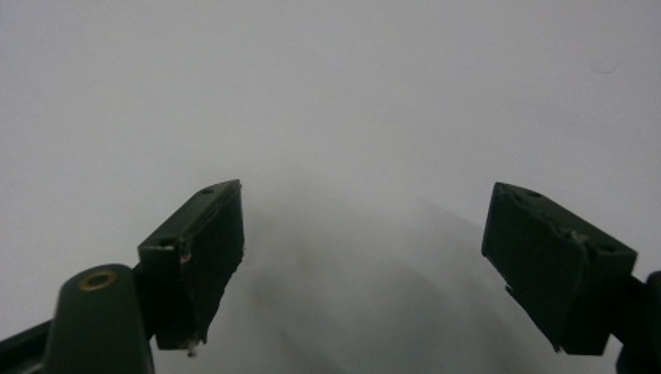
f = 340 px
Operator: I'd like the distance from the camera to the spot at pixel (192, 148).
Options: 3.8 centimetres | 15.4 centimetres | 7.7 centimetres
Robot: 15.4 centimetres
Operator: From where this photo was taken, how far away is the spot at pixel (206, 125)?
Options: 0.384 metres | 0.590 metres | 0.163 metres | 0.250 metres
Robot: 0.163 metres
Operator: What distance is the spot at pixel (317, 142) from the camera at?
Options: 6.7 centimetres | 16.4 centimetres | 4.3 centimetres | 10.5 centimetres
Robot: 16.4 centimetres
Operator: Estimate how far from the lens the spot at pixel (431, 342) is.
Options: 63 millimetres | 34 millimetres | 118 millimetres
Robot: 118 millimetres
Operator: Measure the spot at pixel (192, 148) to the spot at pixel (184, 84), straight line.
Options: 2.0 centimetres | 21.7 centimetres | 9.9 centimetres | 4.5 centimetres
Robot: 4.5 centimetres
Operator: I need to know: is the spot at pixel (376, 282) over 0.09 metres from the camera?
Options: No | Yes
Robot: Yes
